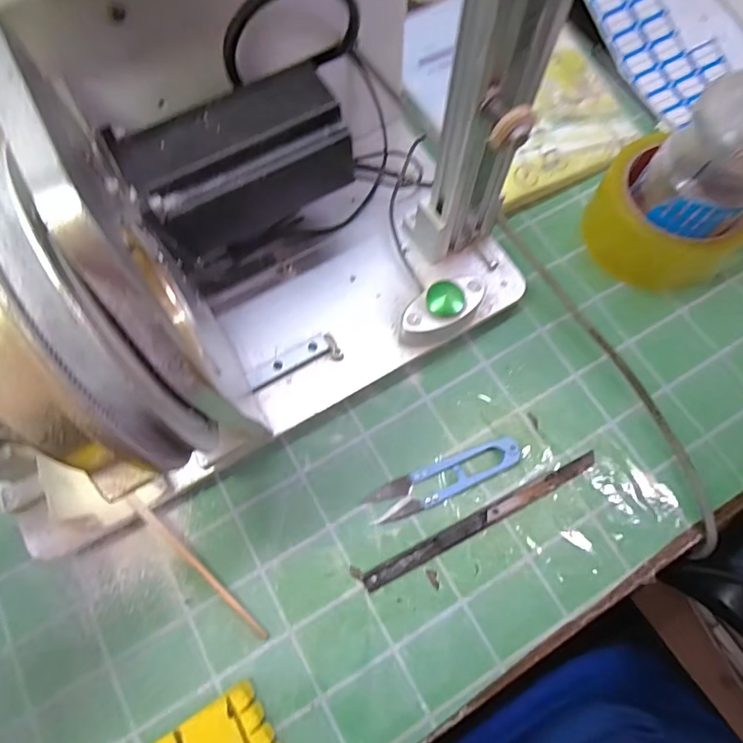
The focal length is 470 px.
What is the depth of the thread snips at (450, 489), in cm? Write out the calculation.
Opposite edges: (367, 503), (515, 440)
Physical span ≈ 10.2 cm
Span in pixels = √((515 − 367)² + (503 − 440)²) = 161 px
Distance from the camera = focal length × physical span ÷ span in pixels = 470 × 10.2 ÷ 161 = 29.8 cm
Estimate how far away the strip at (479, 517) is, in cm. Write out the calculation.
Opposite edges: (363, 585), (594, 457)
Physical span ≈ 16.3 cm
Span in pixels = √((594 − 363)² + (585 − 457)²) = 264 px
Distance from the camera = focal length × physical span ÷ span in pixels = 470 × 16.3 ÷ 264 = 29.0 cm
